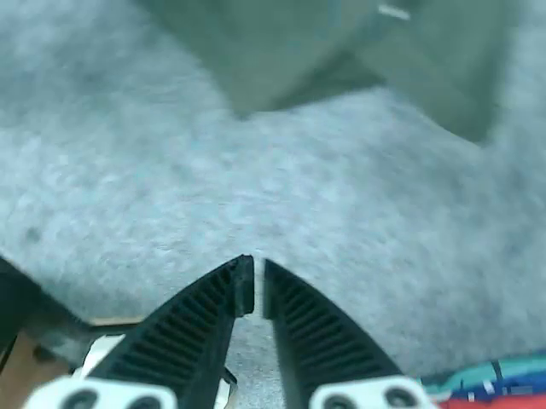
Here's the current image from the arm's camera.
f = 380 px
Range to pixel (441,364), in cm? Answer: 26.9 cm.
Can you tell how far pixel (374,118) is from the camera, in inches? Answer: 7.6 in.
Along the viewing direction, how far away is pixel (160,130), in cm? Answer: 19.8 cm.
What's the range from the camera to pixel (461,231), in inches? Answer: 8.7 in.
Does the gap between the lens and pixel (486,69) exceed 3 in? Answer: Yes.
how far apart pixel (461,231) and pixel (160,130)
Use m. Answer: 0.174 m.
